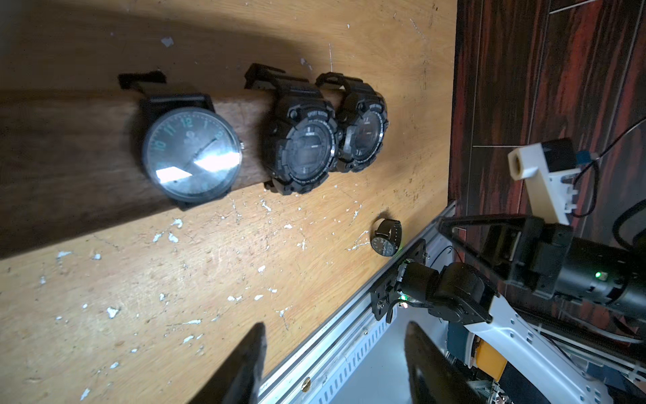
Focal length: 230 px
1. Say the move that gets the fingers lined up with the stand at (70, 146). Report lengths in meters.
left: 0.090 meters; up: 0.069 meters
2. If we only count the gripper's forward direction, how far is the stand at (70, 146) from the fingertips? Report lengths in meters.
about 0.016 meters
